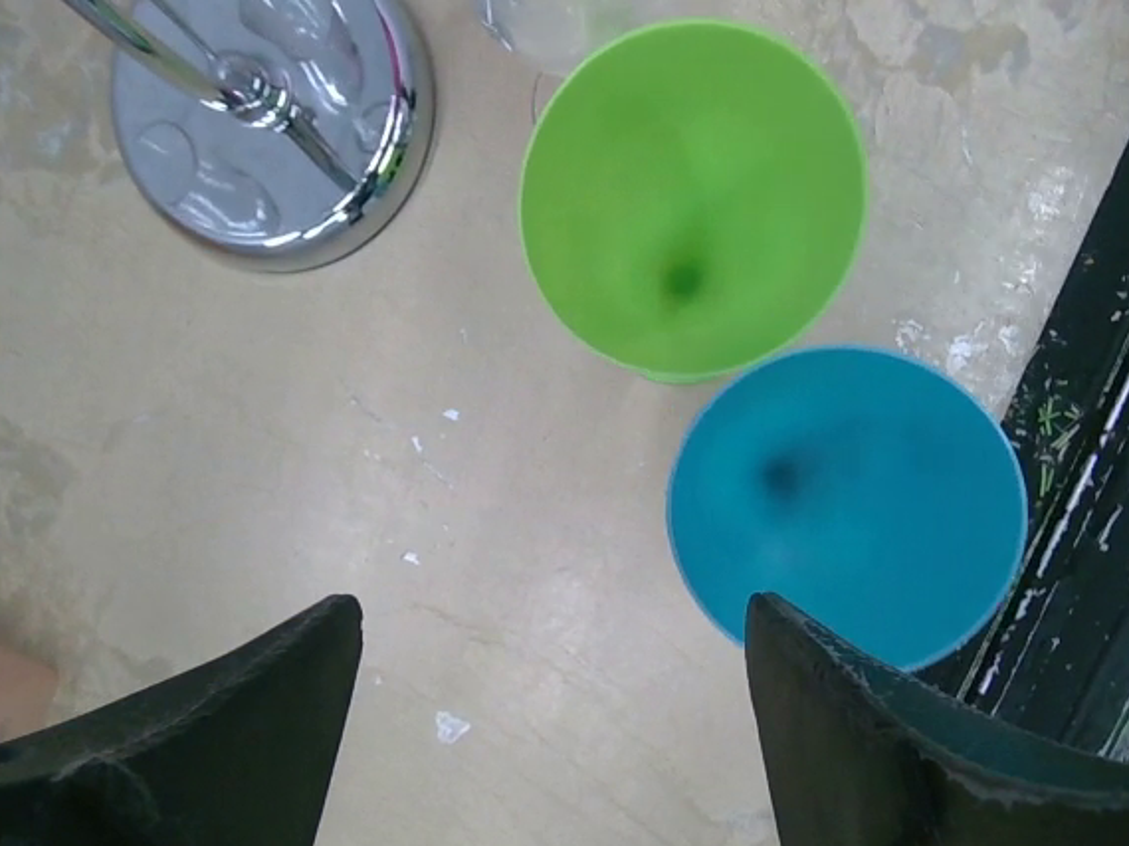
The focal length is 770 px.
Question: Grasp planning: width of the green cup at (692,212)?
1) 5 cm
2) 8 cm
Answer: 2

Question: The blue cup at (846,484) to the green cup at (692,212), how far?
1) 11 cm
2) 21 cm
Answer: 1

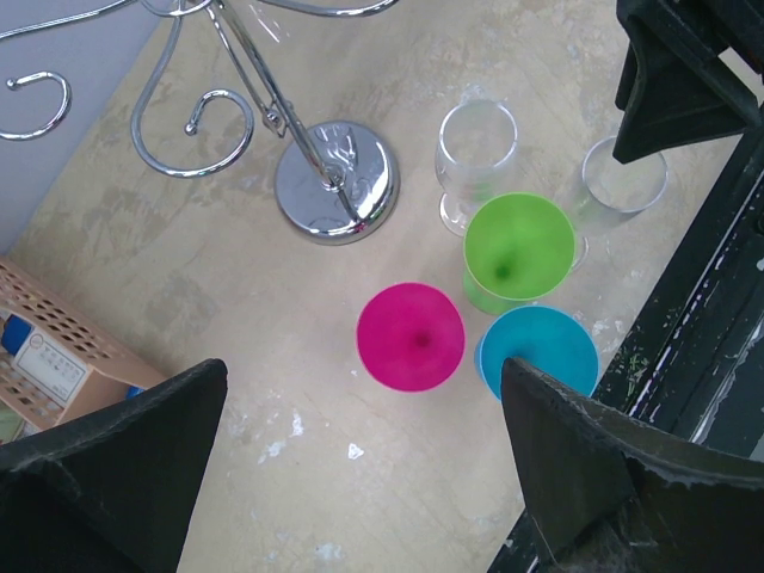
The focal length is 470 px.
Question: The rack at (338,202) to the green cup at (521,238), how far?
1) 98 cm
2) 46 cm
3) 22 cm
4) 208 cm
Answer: 3

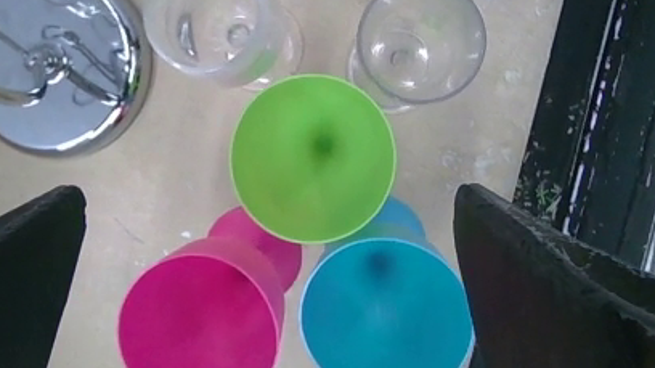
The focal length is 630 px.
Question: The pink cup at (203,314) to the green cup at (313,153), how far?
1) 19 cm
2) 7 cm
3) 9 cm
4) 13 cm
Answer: 4

